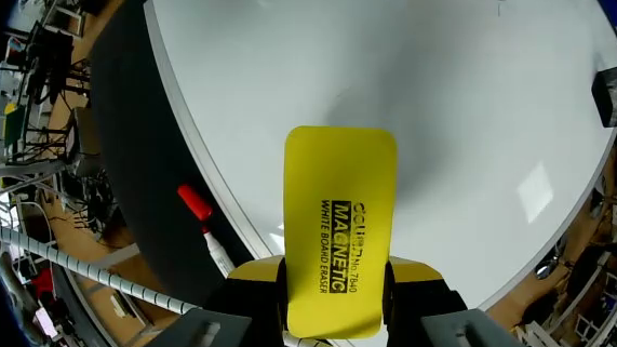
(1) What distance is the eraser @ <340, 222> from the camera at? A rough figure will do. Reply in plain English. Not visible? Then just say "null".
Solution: 89 mm from the camera.
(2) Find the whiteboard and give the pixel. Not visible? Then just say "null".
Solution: <416, 58>
